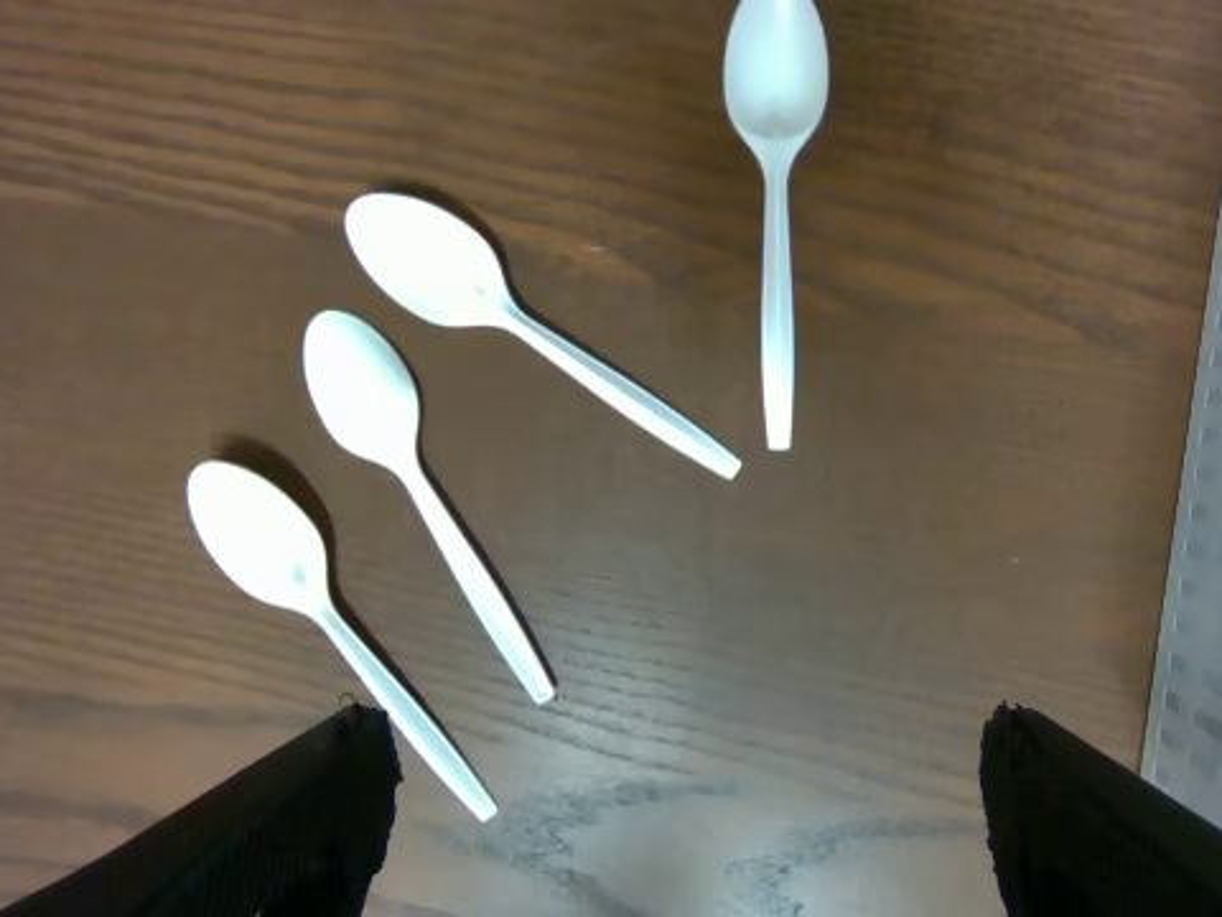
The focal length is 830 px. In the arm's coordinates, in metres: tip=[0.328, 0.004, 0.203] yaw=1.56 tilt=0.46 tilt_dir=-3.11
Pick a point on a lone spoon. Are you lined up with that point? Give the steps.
Lone spoon: at (777, 230)
Where the gripper would land: (687, 553)
Offset right in the image ≈ 0.032 m
Offset up in the image ≈ 0.119 m
Image right, in the arm's axes = (cos(yaw), sin(yaw)) = (cos(1.56), sin(1.56)) = (0.011, 1.000)
Image up, in the arm's axes = (-sin(yaw), cos(yaw)) = (-1.000, 0.011)
Move = offset right × image right + offset up × image up = 0.032 × (0.011, 1.000) + 0.119 × (-1.000, 0.011) = (-0.119, 0.033) m
Target = tip + move = (0.328, 0.004) + (-0.119, 0.033) = (0.209, 0.037) m
Length of the move = √((-0.119)² + 0.033²) = 0.123 m
Lined up (within 0.02 m)? 0.123 ≥ 0.02, so no
